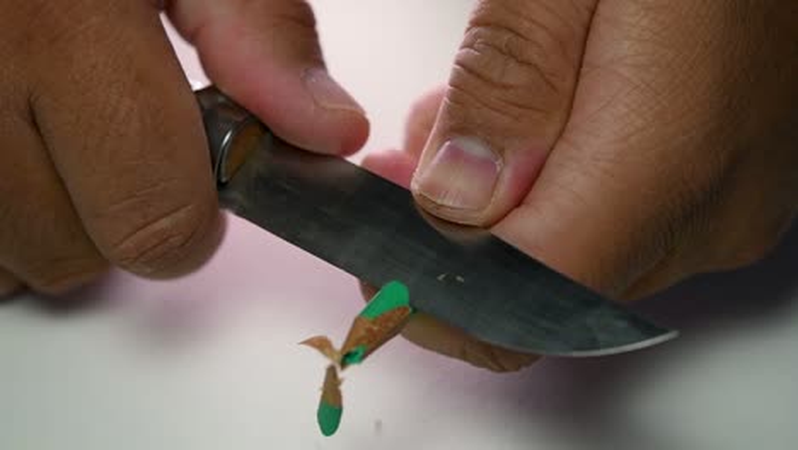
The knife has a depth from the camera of 271 millimeters.
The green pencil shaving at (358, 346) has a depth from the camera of 259 millimeters.
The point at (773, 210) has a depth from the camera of 317 millimeters.
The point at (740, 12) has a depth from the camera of 280 millimeters.
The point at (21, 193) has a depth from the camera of 301 millimeters.
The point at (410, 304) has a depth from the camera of 263 millimeters.
